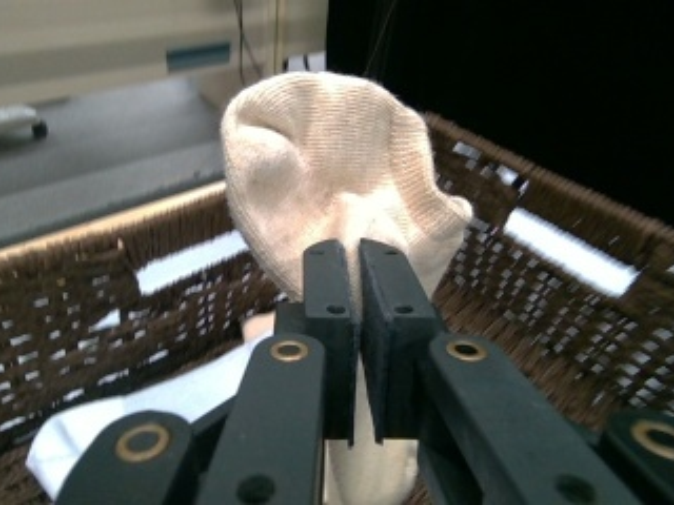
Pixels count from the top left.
Operator: Depth reading at the surface at x=451, y=142? Tell me briefly.
Robot: 0.33 metres from the camera.
Operator: Depth reading at the surface at x=137, y=106? Tell me briefly.
Robot: 1.93 metres from the camera.
Operator: Depth reading at the surface at x=586, y=386? Tell me briefly.
Robot: 0.31 metres from the camera.
Operator: Depth reading at the surface at x=93, y=213? Tell me briefly.
Robot: 1.36 metres from the camera.
Operator: Depth reading at the surface at x=30, y=163? Tell me briefly.
Robot: 1.53 metres from the camera.
